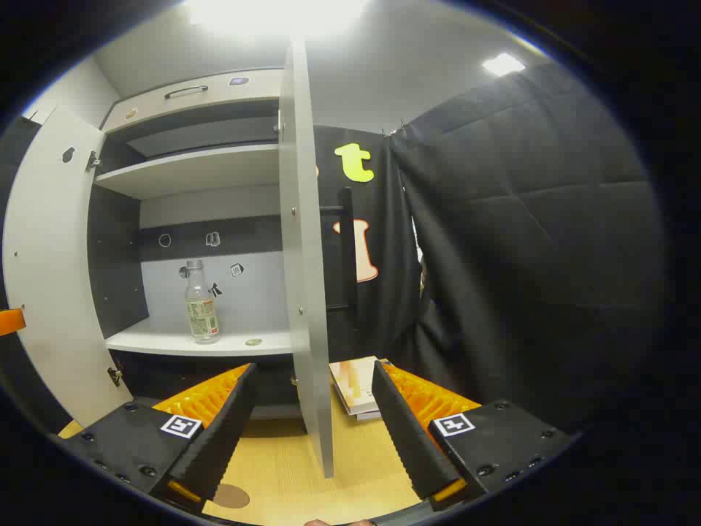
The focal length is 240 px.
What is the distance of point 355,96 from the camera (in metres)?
1.171

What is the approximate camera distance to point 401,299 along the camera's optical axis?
107.7 centimetres

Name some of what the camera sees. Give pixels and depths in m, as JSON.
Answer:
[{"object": "bottle", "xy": [201, 303], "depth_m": 0.369}]

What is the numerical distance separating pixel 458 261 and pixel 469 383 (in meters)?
0.570

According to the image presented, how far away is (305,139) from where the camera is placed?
0.504 feet

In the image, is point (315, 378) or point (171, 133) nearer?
point (315, 378)

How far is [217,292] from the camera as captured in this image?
1.918 ft

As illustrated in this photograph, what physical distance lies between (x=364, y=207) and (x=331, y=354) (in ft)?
2.538

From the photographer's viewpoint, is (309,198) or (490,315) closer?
(309,198)

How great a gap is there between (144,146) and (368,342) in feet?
3.980

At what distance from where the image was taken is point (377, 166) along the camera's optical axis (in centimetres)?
114.7

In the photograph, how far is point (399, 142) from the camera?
1093 mm

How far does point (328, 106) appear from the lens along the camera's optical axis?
1089 millimetres

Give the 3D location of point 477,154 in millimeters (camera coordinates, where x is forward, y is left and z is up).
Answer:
(676, -488, 448)

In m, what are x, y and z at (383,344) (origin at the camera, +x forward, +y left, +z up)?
(1.045, -0.170, -0.440)

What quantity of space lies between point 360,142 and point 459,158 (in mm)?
591

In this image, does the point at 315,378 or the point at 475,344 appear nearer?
the point at 315,378

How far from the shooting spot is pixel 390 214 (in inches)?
43.92
